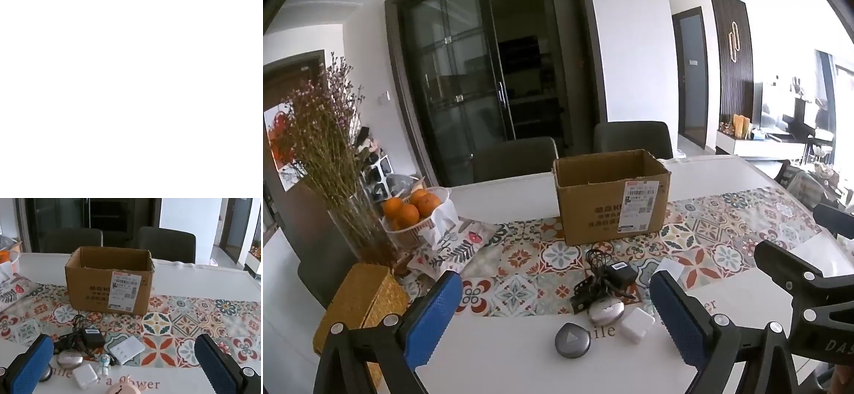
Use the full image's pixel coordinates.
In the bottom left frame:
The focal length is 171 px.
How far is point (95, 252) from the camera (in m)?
0.547
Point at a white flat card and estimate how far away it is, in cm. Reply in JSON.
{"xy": [126, 349], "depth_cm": 39.2}
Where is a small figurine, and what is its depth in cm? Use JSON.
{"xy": [104, 365], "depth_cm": 34.8}
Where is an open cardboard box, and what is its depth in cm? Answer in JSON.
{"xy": [110, 280], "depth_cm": 44.3}
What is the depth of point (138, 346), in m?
0.401
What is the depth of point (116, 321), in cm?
48.9
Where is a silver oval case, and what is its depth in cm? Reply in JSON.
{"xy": [69, 359], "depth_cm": 34.3}
